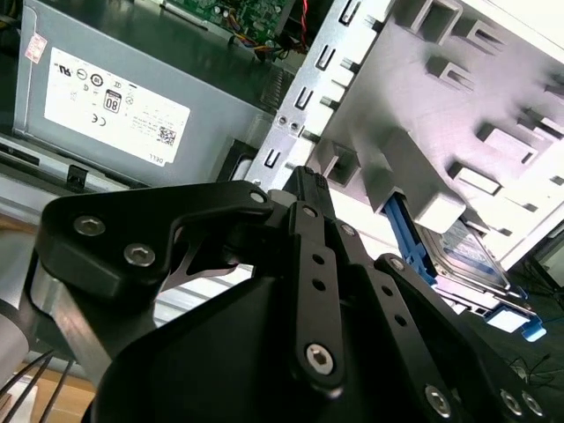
Operator: Check which of the spot at pixel (354, 109) and the spot at pixel (137, 379) is farther from the camera.
Robot: The spot at pixel (354, 109)
Operator: Would the spot at pixel (404, 306) be more than 3 in from the camera in this shot? True or false?
Robot: True
Operator: How far does the spot at pixel (354, 109) sit from the spot at pixel (230, 322) (inches)?
Robot: About 12.3 in
Operator: What's the distance from my viewpoint to the spot at pixel (186, 154) (inches)?
Robot: About 8.4 in
Operator: Could you estimate how much farther the spot at pixel (324, 96) is from the camera than the spot at pixel (414, 338) (inches)?
Robot: About 10.6 in
Operator: Quick one: depth of the spot at pixel (230, 322) (inches)?
Robot: About 2.8 in
Operator: How far is the spot at pixel (404, 306) located from the spot at pixel (137, 379) (inches)?
Robot: About 2.6 in
